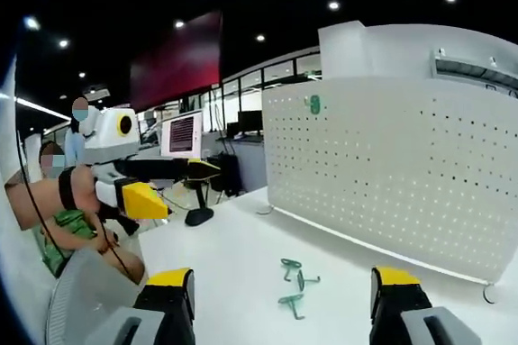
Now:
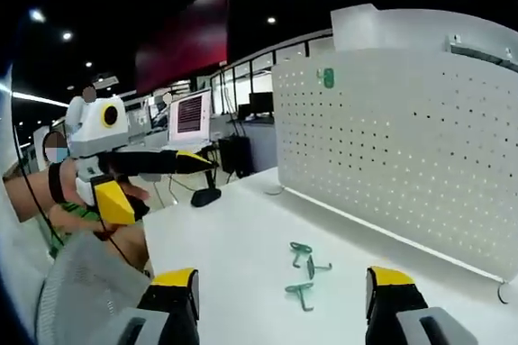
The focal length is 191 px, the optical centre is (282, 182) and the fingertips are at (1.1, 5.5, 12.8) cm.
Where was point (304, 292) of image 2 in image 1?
[295, 303]
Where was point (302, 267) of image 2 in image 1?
[292, 281]
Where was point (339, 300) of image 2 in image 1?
[328, 309]
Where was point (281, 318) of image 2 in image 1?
[275, 326]
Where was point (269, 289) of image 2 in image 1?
[263, 301]
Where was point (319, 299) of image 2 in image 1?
[309, 309]
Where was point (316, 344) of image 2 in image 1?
out of view
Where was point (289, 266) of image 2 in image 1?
[281, 280]
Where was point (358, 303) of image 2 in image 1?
[348, 310]
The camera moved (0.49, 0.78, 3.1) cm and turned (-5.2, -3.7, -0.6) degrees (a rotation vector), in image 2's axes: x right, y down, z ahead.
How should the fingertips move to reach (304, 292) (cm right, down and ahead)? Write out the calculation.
Same point in image 1: (295, 303)
Lens distortion: too large to triangulate
Estimated depth ~ 25.9 cm
Right of the camera ~ 3.4 cm
Down from the camera ~ 17.1 cm
From the fingertips = (right, down, depth) - fingertips = (3.4, 17.1, 25.9) - (1.1, 5.5, 12.8) = (2.3, 11.6, 13.1) cm
Between the fingers? no
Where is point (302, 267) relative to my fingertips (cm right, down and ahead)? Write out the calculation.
Same point in image 1: (292, 281)
Lens distortion: small
With the camera's turn undone = (292, 281) rotated by (5.2, 3.7, 0.6) degrees = (303, 261)
Shift in y = 261 - 267 = -6 px, too small to triangulate
Estimated depth ~ 30.7 cm
Right of the camera ~ 3.5 cm
Down from the camera ~ 14.9 cm
From the fingertips = (right, down, depth) - fingertips = (3.5, 14.9, 30.7) - (1.1, 5.5, 12.8) = (2.4, 9.4, 17.9) cm
Between the fingers? no
